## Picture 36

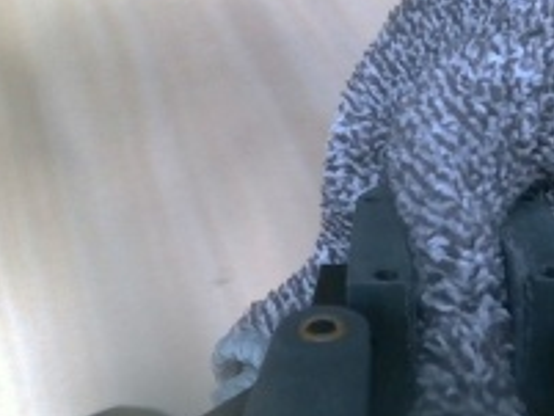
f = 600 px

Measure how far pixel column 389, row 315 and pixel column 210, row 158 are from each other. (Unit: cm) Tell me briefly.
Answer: roughly 15.2 cm
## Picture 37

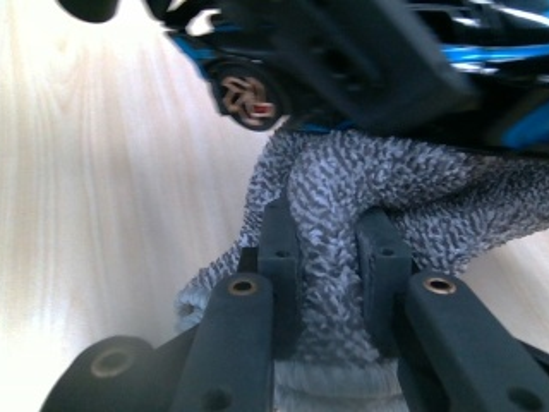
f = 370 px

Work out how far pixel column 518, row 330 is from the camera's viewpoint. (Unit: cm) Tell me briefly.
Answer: Approximately 14.8 cm.
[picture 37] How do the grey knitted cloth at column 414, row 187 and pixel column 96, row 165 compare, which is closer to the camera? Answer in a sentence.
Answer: The grey knitted cloth at column 414, row 187 is nearer.
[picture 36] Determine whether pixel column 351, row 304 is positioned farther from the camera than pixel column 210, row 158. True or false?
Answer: False.
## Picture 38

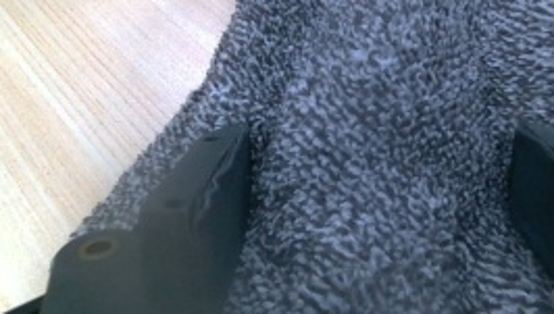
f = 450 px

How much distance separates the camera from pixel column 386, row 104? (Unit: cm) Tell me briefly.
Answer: Around 9.0 cm.
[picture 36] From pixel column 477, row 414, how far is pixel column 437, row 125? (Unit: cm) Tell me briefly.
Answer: ~4.2 cm
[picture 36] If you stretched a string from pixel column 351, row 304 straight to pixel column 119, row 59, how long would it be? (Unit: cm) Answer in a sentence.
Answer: My estimate is 20.8 cm.
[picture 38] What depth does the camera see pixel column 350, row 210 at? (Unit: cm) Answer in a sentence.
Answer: The camera is 8.4 cm from pixel column 350, row 210.
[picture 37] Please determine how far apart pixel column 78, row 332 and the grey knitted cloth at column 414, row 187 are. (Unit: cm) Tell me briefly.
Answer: Roughly 16.4 cm.
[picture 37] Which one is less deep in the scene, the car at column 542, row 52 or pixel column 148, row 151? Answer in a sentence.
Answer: The car at column 542, row 52 is closer.
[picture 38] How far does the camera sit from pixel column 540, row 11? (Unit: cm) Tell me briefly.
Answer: 10.4 cm or so.
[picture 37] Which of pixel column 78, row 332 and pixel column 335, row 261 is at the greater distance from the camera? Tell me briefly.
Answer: Pixel column 78, row 332, I'd say.
